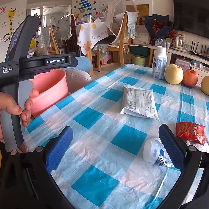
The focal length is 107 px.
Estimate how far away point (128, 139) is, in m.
0.196
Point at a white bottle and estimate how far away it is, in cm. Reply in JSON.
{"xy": [159, 64], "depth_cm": 38.1}
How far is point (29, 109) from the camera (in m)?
0.134
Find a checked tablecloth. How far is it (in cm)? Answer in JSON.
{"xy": [89, 116], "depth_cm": 24.9}
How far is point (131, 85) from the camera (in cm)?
37.3
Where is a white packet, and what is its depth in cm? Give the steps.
Pixel: (139, 101)
Opposite edges: (122, 99), (155, 103)
Apparent size = √((155 - 122)² + (103 - 99)²) = 33 px
Physical size ≈ 8.6 cm
Depth = focal length × physical size / apparent size = 107 × 8.6 / 33 = 27.9 cm
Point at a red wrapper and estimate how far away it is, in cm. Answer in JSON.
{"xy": [190, 132], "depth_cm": 17.1}
